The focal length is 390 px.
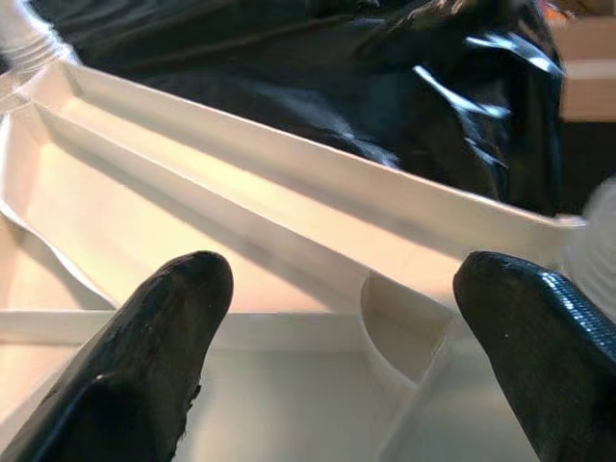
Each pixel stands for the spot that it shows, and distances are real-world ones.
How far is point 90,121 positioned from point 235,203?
16.2 cm

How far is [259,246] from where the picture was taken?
162mm

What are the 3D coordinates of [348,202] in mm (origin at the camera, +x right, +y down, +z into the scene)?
(16, -12, 162)

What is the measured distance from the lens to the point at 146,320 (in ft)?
0.21

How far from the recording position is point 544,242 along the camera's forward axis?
0.384 ft

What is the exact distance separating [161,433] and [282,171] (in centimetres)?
13.3

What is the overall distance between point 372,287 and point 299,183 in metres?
0.07

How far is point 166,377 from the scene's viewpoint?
2.67 inches

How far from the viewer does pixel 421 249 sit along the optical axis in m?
0.14

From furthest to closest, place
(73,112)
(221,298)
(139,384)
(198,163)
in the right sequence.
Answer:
1. (73,112)
2. (198,163)
3. (221,298)
4. (139,384)

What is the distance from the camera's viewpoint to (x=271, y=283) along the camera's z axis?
152 mm

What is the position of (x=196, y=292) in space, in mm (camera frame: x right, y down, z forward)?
(-24, 13, 82)

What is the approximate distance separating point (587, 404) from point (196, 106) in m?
0.20

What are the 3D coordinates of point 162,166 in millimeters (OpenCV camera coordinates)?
(-75, -32, 194)

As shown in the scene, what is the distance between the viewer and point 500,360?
0.08 m

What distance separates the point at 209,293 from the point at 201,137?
0.482ft

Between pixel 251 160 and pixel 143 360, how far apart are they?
0.14 m

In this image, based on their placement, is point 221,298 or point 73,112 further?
point 73,112

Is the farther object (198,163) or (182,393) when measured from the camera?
(198,163)

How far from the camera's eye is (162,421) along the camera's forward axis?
67mm

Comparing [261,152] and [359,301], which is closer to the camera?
[359,301]

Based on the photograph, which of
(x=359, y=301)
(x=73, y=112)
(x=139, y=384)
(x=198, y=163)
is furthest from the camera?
(x=73, y=112)

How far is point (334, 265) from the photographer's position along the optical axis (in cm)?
13.8
